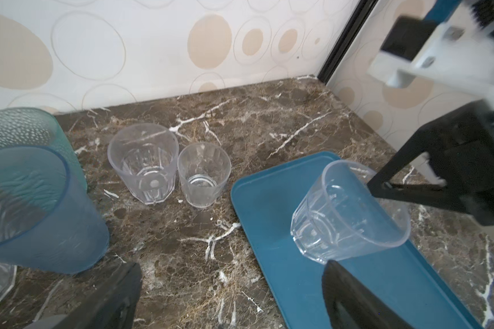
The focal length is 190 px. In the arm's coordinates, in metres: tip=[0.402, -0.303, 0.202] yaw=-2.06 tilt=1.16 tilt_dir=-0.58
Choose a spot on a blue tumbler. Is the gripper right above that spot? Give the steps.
Blue tumbler: pixel (15, 196)
Going straight down, the gripper lands at: (199, 306)
Error right in the picture ≈ -0.194 m
Error up in the picture ≈ 0.072 m
Picture right, in the arm's axes = (cos(yaw), sin(yaw)) = (cos(-2.06), sin(-2.06)) = (-0.470, -0.883)
Picture up, in the arm's axes = (-sin(yaw), cos(yaw)) = (0.883, -0.470)
Move = error right × picture right + error up × picture up = -0.194 × (-0.470, -0.883) + 0.072 × (0.883, -0.470) = (0.155, 0.137) m
Target = tip + move = (0.402, -0.303) + (0.155, 0.137) = (0.557, -0.166) m
Length of the move = √(0.155² + 0.137²) = 0.207 m
Lined up (within 0.02 m)? 0.207 ≥ 0.02, so no
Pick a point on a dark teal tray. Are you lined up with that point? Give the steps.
Dark teal tray: pixel (395, 272)
Going straight down, the gripper lands at: (199, 306)
Error right in the picture ≈ 0.304 m
Error up in the picture ≈ 0.044 m
Picture right, in the arm's axes = (cos(yaw), sin(yaw)) = (cos(-2.06), sin(-2.06)) = (-0.470, -0.883)
Picture up, in the arm's axes = (-sin(yaw), cos(yaw)) = (0.883, -0.470)
Move = error right × picture right + error up × picture up = 0.304 × (-0.470, -0.883) + 0.044 × (0.883, -0.470) = (-0.104, -0.289) m
Target = tip + move = (0.402, -0.303) + (-0.104, -0.289) = (0.298, -0.592) m
Length of the move = √((-0.104)² + (-0.289)²) = 0.307 m
Lined up (within 0.02 m)? 0.307 ≥ 0.02, so no
